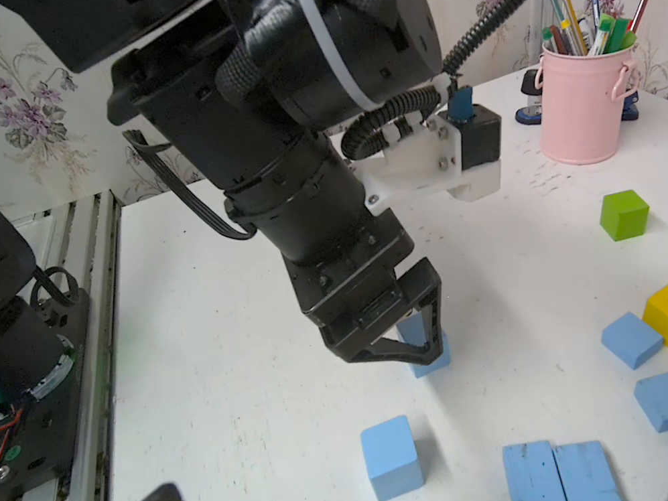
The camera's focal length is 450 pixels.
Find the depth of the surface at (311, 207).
~22.8cm
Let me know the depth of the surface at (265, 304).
~43.6cm
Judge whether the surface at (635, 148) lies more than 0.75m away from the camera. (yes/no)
no
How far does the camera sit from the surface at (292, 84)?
~17.7cm
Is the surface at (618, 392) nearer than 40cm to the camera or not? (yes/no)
yes
